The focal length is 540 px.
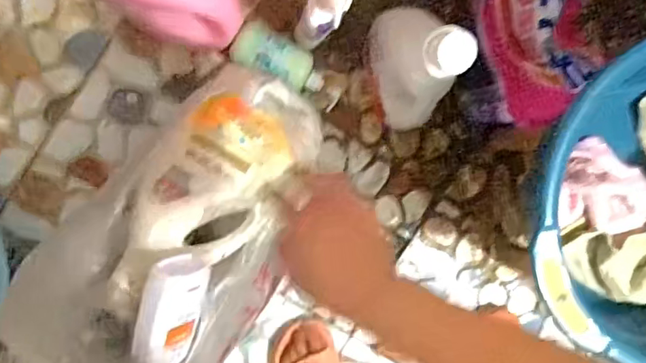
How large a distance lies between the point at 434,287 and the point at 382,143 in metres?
0.28

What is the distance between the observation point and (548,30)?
740mm

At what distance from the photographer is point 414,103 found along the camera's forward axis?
0.77 m

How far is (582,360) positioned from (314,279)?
0.18 m

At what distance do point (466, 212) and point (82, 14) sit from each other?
71.2cm

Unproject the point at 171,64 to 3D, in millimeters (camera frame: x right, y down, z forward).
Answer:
(-248, -192, 880)

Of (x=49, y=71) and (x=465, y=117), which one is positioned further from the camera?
(x=465, y=117)

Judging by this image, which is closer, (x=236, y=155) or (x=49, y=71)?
(x=236, y=155)

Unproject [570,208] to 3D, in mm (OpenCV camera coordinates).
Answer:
(291, 32, 634)

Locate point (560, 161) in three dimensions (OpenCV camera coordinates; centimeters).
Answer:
(23.3, -2.0, 52.8)

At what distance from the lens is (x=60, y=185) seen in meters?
0.86

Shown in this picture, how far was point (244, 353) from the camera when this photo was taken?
92.5 cm

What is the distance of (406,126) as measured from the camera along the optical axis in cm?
79.6

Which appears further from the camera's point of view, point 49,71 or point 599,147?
point 49,71

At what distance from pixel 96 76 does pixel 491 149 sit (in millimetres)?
666

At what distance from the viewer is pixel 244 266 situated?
657 mm

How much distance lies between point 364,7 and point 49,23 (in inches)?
19.30

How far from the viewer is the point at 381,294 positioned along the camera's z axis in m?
0.38

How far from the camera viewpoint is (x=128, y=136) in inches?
34.09

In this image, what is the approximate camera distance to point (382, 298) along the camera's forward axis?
1.245 ft

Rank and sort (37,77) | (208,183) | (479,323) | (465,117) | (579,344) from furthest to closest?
1. (465,117)
2. (37,77)
3. (208,183)
4. (579,344)
5. (479,323)

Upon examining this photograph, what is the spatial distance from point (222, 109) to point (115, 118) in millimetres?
302

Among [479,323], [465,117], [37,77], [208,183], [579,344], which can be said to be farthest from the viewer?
[465,117]
